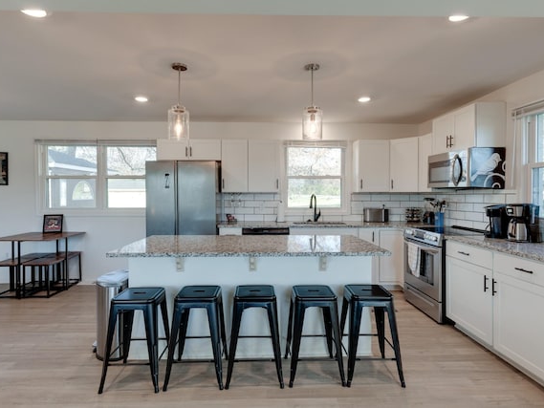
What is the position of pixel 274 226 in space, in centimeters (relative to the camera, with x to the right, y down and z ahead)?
(4, 30, 409)

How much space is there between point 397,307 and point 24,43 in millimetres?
4144

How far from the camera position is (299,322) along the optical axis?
2062 mm

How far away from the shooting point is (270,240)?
2688 millimetres

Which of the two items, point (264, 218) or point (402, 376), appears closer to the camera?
point (402, 376)

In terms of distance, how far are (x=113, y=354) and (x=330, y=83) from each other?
296 centimetres

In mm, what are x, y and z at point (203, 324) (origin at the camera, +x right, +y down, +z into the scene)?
(-521, 913, 2412)

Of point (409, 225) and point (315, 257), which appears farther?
point (409, 225)

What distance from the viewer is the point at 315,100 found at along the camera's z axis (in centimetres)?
359

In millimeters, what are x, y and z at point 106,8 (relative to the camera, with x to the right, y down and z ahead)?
(-750, -890, 1451)

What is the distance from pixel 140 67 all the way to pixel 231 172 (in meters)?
1.94

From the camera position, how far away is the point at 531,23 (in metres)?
1.97

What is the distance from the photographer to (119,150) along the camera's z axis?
15.4ft

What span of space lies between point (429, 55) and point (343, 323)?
2138 millimetres

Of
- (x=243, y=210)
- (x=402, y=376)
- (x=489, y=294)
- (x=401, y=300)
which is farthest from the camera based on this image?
(x=243, y=210)

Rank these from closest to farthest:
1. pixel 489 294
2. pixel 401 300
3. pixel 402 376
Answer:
pixel 402 376
pixel 489 294
pixel 401 300

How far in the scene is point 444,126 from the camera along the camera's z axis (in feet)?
11.7

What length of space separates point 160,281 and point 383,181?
10.9 ft

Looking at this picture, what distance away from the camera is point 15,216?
181 inches

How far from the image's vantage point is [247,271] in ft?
7.98

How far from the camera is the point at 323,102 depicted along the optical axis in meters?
3.66

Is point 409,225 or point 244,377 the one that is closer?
point 244,377

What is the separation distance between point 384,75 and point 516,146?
1455 mm
